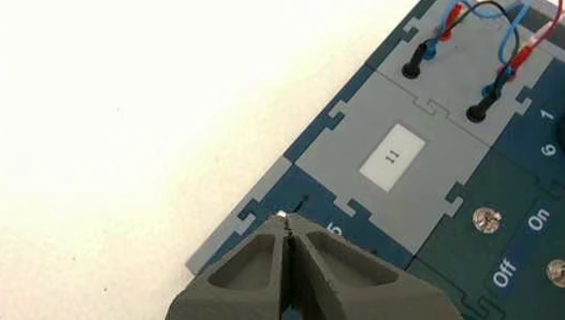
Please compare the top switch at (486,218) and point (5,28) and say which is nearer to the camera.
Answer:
top switch at (486,218)
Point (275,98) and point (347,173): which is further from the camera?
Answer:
point (275,98)
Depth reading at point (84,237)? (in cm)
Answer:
39.2
